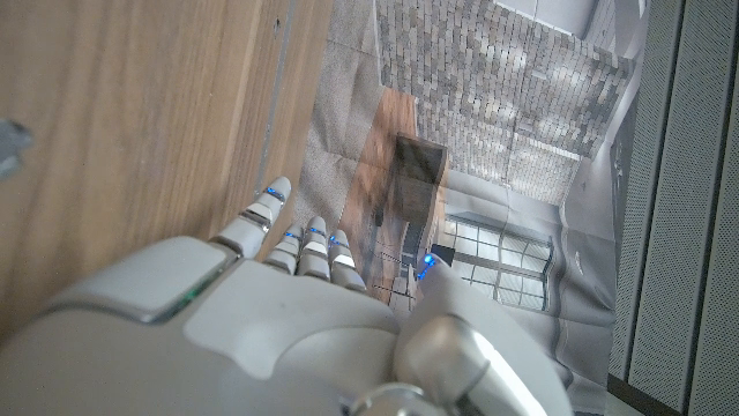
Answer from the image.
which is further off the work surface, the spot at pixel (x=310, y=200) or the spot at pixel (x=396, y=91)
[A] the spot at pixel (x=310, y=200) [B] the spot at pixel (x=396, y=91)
[B]
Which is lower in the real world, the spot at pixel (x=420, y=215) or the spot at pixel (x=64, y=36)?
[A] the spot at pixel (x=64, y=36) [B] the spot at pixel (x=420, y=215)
[A]
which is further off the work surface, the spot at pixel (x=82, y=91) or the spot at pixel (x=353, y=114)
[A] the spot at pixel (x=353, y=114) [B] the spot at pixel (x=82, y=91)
[A]
